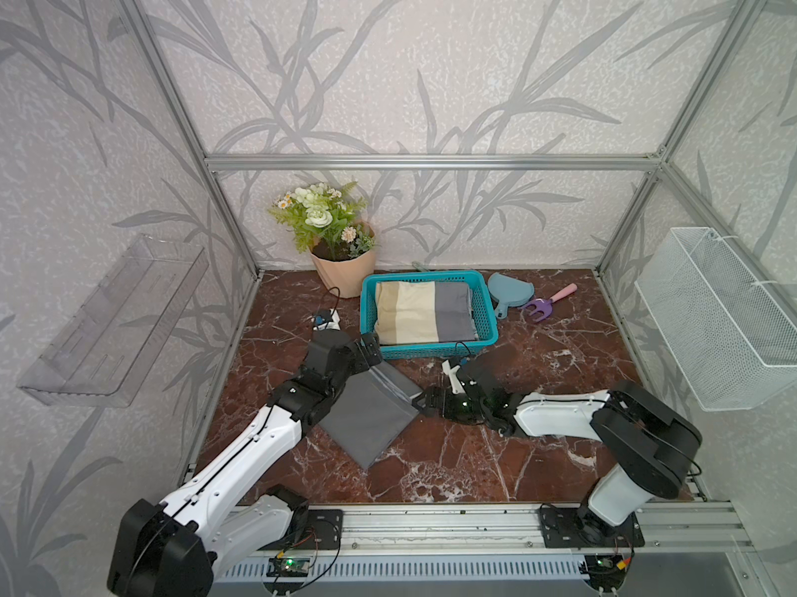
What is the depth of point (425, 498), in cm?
79.2
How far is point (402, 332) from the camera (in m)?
0.987
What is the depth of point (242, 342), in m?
1.062
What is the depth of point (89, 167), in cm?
64.8
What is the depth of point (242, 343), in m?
1.060
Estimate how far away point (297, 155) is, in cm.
95.9
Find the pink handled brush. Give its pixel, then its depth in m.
(571, 288), 1.167 m
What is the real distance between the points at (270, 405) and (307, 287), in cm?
68.0
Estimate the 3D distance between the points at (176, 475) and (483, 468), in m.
0.722
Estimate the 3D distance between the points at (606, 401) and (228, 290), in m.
1.057
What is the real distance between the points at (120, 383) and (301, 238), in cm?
54.3
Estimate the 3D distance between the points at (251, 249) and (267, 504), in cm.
82.5
